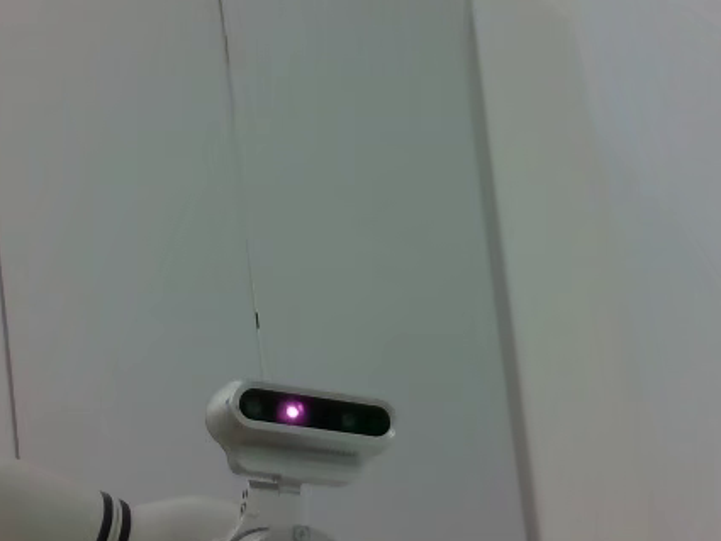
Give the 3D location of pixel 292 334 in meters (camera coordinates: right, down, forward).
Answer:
(-0.100, 0.095, 1.510)

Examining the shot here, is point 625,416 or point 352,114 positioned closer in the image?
point 625,416

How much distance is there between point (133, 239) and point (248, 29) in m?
0.365

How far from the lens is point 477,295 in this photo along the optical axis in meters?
1.525

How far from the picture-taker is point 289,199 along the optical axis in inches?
60.44

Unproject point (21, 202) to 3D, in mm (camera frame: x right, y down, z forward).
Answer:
(-496, -99, 1512)

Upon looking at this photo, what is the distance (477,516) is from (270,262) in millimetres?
477

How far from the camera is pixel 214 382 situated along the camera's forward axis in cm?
149.6

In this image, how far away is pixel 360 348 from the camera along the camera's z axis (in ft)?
4.960

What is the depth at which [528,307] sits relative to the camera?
1400 millimetres

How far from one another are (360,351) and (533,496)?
322mm

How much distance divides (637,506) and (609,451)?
0.255 feet

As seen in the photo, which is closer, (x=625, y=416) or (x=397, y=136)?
(x=625, y=416)

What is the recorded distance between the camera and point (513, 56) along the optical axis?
1.357 m

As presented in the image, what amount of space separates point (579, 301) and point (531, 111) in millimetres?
262

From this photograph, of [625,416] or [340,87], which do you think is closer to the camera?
[625,416]

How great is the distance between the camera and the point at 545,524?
56.33 inches

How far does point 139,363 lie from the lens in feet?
4.899

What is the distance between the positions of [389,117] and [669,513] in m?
0.750

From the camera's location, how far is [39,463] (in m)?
1.469

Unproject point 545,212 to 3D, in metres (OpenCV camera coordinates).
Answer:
(0.233, -0.073, 1.293)
